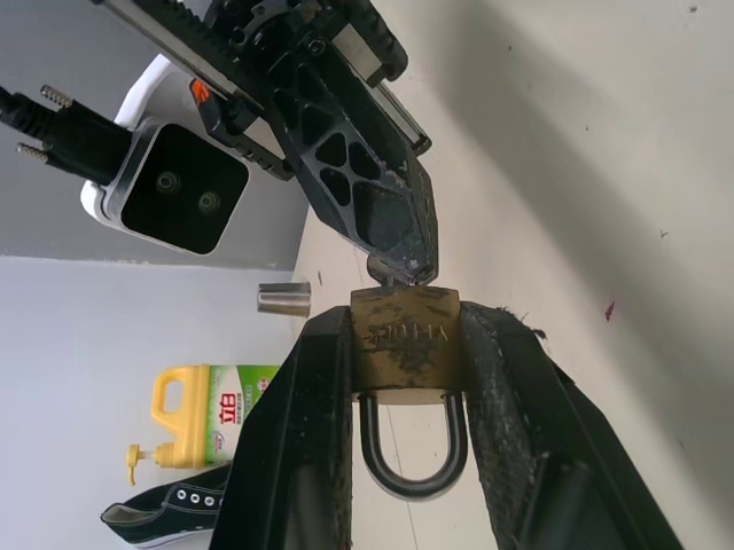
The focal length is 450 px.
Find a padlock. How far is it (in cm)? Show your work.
Pixel: (408, 350)
Endpoints: (404, 287), (413, 500)
Size in the image = √((413 − 404)² + (500 − 287)²) = 213 px
Physical size ≈ 4.3 cm
Depth = focal length × physical size / size in the image = 450 × 4.3 / 213 = 9.1 cm
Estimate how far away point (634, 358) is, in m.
0.14
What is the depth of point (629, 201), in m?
0.14
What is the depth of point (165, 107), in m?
0.14
